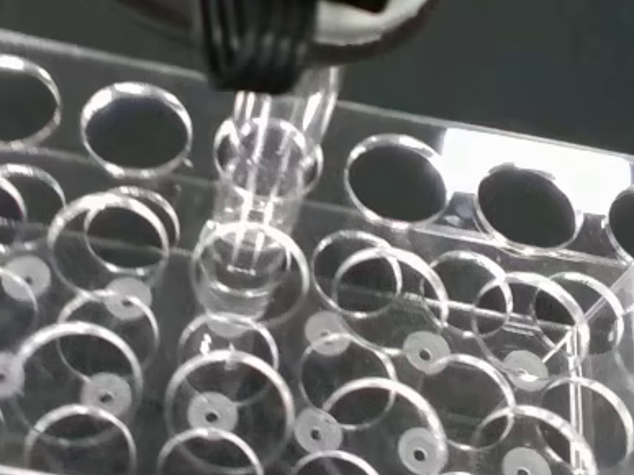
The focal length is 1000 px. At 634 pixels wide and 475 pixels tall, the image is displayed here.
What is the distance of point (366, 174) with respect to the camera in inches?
10.61

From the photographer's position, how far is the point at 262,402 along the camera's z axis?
23.1cm

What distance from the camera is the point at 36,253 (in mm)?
238

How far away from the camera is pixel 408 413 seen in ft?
0.78

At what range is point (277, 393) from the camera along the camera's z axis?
233mm

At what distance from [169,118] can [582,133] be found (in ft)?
0.39

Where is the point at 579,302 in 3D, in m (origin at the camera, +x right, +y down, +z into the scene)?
(0.066, 0.016, 0.260)

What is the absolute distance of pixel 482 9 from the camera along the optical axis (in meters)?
0.32

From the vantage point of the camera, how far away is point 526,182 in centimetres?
28.1

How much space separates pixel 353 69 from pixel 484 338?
91 mm

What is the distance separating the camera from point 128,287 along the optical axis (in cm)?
23.9

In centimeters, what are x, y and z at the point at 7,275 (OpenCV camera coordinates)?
(-7.4, 0.9, 23.4)

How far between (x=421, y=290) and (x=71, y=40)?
12.0 centimetres

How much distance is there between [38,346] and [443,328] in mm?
98
